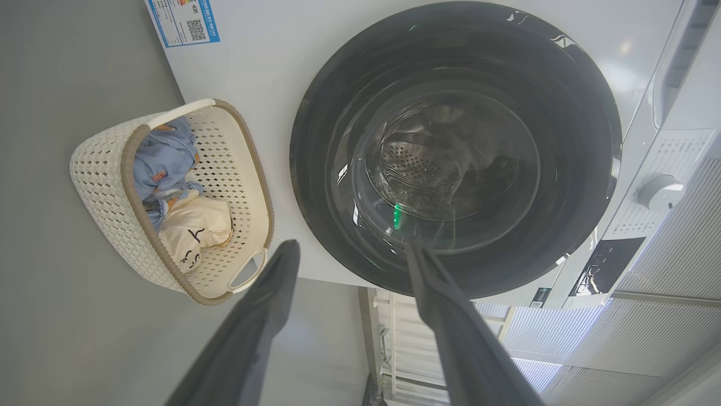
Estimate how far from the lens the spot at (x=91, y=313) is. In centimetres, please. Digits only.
36.0

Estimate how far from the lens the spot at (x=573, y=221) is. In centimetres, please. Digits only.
40.9

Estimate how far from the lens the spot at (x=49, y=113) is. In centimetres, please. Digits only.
30.7

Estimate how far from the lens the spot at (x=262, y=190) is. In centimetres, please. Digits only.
53.4

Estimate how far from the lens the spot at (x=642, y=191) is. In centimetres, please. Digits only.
39.5

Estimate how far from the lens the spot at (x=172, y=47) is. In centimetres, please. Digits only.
41.8

